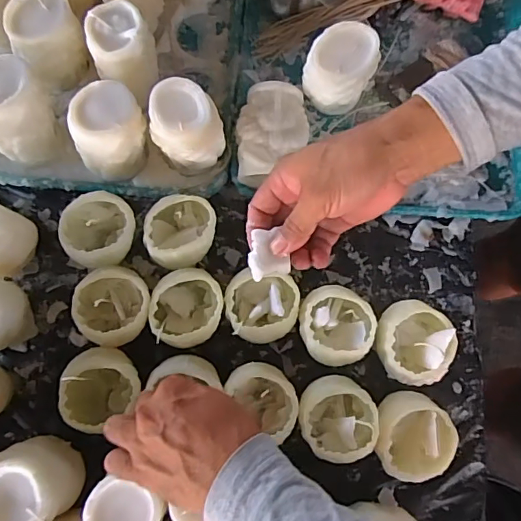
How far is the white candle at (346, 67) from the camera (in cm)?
50.8
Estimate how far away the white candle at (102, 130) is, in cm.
49.8
